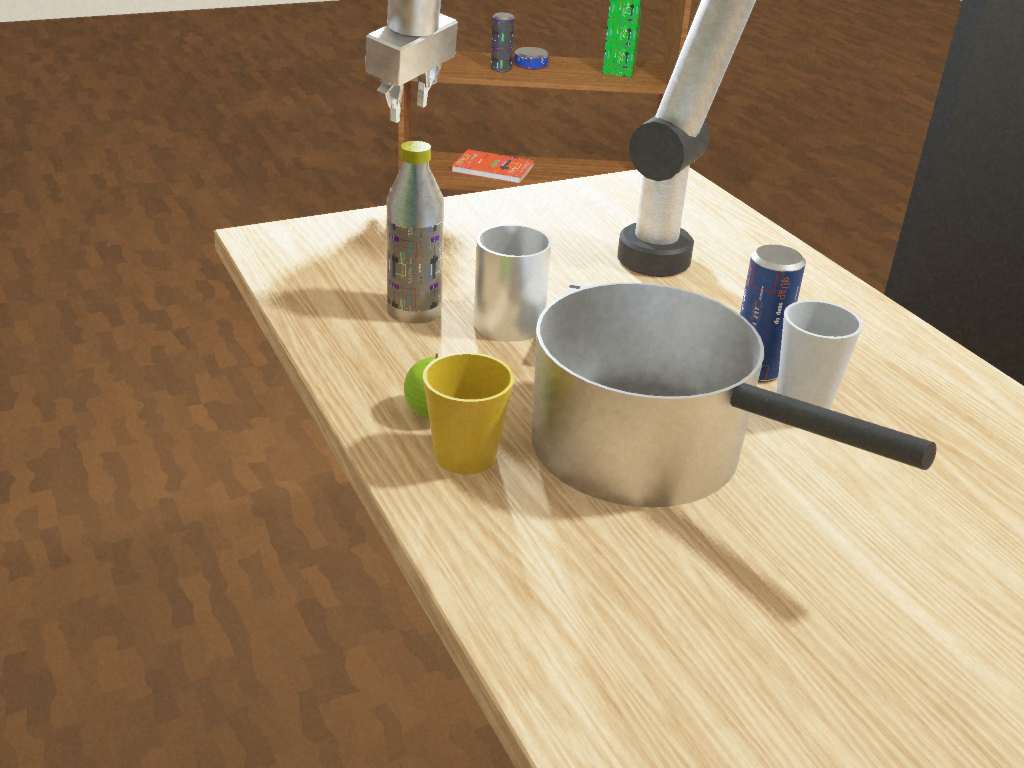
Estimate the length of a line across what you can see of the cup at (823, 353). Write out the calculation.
Physical size ≈ 6.4 cm
Edges: (782, 340), (848, 362)
Size in the image = √((848 - 782)² + (362 - 340)²) = 70 px
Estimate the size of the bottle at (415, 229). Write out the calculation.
Physical size ≈ 19.5 cm
Edges: (415, 141), (415, 323)
Size in the image = 323 - 141 = 182 px
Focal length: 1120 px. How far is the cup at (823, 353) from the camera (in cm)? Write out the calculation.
Depth = focal length · physical size / size in the image = 1120 · 6.4 / 70 = 102.4 cm
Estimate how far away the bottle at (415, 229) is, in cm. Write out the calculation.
Depth = focal length · physical size / size in the image = 1120 · 19.5 / 182 = 120.0 cm
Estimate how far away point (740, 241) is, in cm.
143.0
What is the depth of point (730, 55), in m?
1.199
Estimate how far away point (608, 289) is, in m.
1.063
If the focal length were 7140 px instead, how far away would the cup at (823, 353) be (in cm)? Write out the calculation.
Depth = focal length · physical size / size in the image = 7140 · 6.4 / 70 = 652.8 cm
